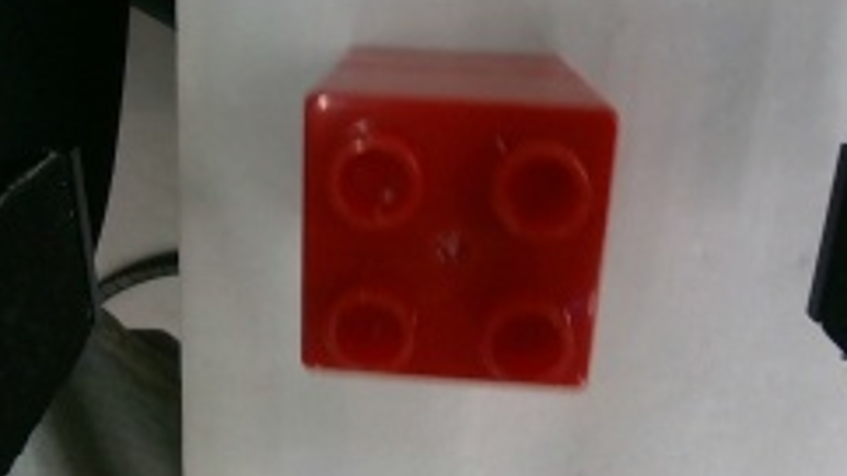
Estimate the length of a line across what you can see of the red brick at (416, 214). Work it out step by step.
True span ≈ 3.0 cm
Edges: (307, 208), (604, 225)
Apparent span = √((604 − 307)² + (225 − 208)²) = 297 px
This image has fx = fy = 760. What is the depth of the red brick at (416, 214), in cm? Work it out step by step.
Distance from the camera = focal length × true span ÷ apparent span = 760 × 3.0 ÷ 297 = 7.7 cm
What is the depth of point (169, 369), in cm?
30.4
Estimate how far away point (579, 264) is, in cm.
7.7
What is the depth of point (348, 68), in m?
0.094
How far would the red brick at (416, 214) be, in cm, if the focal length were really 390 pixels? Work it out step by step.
Distance from the camera = focal length × true span ÷ apparent span = 390 × 3.0 ÷ 297 = 3.9 cm
